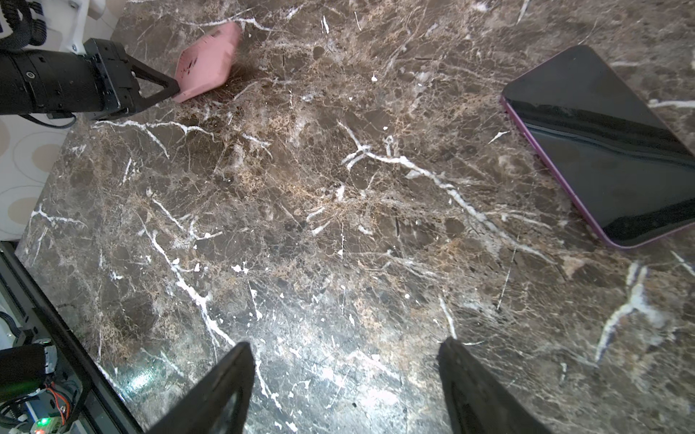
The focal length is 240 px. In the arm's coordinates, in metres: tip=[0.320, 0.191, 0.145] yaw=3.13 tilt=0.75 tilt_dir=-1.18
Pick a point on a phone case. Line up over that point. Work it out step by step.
Phone case: at (203, 68)
Where the gripper would land: (395, 307)
Gap right in the picture ≈ -0.244 m
Gap up in the picture ≈ 0.284 m
Picture right, in the arm's axes = (cos(yaw), sin(yaw)) = (cos(3.13), sin(3.13)) = (-1.000, 0.012)
Picture up, in the arm's axes = (-sin(yaw), cos(yaw)) = (-0.012, -1.000)
Move = gap right × picture right + gap up × picture up = -0.244 × (-1.000, 0.012) + 0.284 × (-0.012, -1.000) = (0.241, -0.287) m
Target = tip + move = (0.320, 0.191) + (0.241, -0.287) = (0.561, -0.096) m
Distance to move = √(0.241² + (-0.287)²) = 0.375 m
Lined up before the move (within 0.02 m)? 0.375 ≥ 0.02, so no
